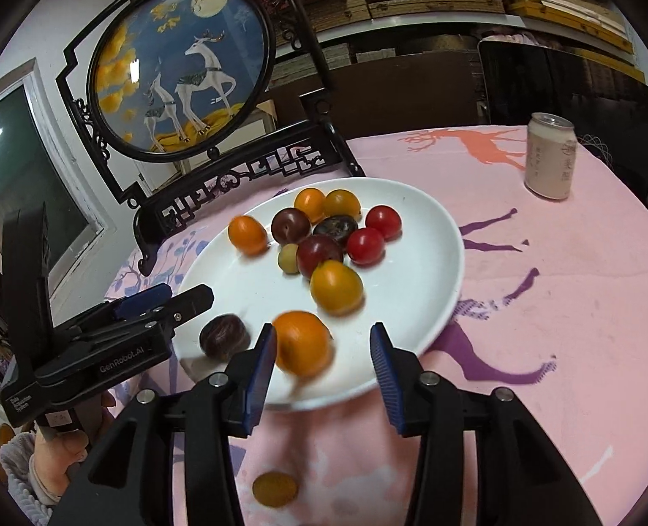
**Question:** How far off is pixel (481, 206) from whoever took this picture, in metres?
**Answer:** 0.23 metres

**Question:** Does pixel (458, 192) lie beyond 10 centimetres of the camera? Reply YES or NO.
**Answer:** YES

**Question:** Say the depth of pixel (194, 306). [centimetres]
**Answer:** 16 centimetres

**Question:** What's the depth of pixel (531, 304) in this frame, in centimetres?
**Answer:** 14 centimetres

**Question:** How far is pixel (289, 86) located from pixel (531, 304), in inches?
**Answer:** 44 inches

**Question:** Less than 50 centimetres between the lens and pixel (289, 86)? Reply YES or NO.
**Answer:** NO

